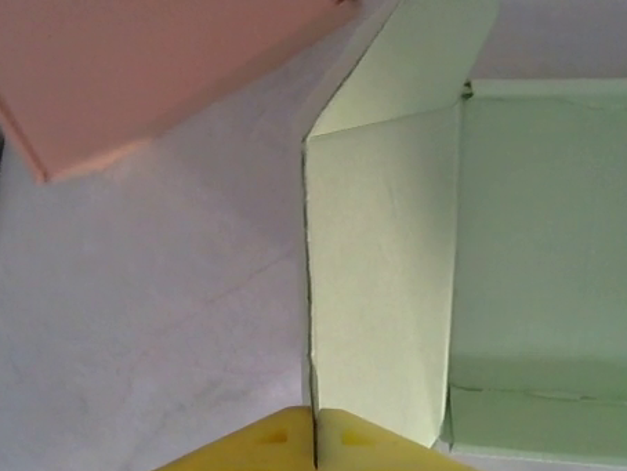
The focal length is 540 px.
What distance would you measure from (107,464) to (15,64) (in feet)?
0.78

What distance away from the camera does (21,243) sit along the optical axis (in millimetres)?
291

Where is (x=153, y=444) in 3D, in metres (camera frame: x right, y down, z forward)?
(-0.093, 0.122, 0.316)

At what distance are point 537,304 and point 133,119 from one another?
0.19 metres

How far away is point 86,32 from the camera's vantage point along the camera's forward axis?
206 millimetres

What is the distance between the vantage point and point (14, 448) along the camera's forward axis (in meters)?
0.34

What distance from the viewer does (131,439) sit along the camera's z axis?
318mm

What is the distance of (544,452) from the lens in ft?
0.75

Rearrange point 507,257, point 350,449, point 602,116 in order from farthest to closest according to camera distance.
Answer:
point 507,257 > point 602,116 > point 350,449

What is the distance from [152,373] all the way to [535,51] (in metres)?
0.25

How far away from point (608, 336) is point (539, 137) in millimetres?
95

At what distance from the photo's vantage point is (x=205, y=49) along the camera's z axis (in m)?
0.20

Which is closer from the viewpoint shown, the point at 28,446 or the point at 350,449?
the point at 350,449

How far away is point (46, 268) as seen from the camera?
11.51 inches

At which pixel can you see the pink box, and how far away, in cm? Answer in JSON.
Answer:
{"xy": [131, 18], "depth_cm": 20.2}

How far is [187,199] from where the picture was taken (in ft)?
0.87

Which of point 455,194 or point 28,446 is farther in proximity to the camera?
point 28,446

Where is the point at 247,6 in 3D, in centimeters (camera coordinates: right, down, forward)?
(-2.3, -8.2, 19.3)
